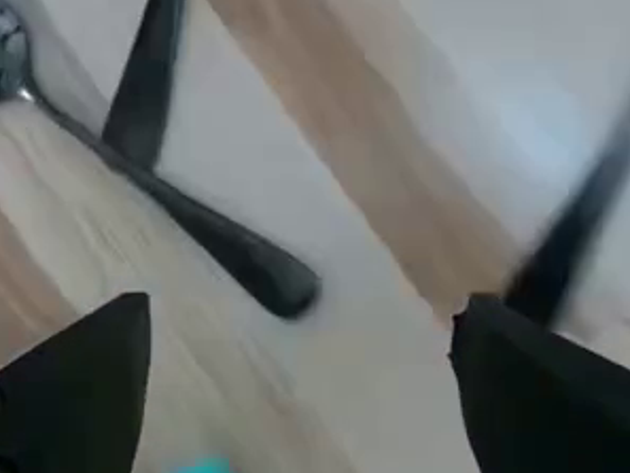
> Tell me the distance between the camera and pixel <105, 18>.
[a] 10.1 cm [b] 21.4 cm
b
> Give the depth of pixel <438, 361> relative to the camera.
[a] 33.6 cm [b] 11.5 cm [c] 19.6 cm
c
> How far is pixel <105, 18> from pixel <438, 361>?
[a] 29.5 cm [b] 14.7 cm [c] 7.3 cm
b
> Could you estimate how far pixel <264, 18> is from the camera?
[a] 1.9 cm [b] 4.2 cm [c] 20.3 cm [d] 9.2 cm
c
> Could you estimate how far pixel <310, 7> is from the camera?
[a] 42.3 cm [b] 20.0 cm
b
> i need the depth for pixel <389, 183>
[a] 29.4 cm [b] 19.8 cm [c] 43.9 cm
b
> In the actual world, pixel <281, 251> is how far from pixel <389, 183>?
[a] 5.9 cm [b] 3.7 cm
b
> From this vantage point, how far off is pixel <336, 249>?
[a] 20.1 cm [b] 34.1 cm
a
